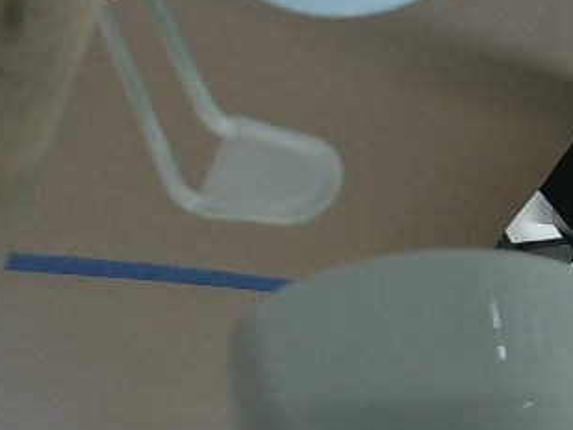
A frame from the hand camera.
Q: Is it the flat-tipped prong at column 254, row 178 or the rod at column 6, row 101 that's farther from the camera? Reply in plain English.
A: The flat-tipped prong, it's more distant.
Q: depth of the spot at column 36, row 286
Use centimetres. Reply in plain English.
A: Roughly 37 centimetres from the viewpoint.
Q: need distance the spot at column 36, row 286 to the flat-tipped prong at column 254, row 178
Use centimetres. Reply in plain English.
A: The distance is about 25 centimetres.
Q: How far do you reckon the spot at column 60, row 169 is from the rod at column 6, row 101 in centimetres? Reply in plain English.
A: About 24 centimetres apart.
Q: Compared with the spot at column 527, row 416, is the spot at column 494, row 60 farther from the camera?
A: Yes.
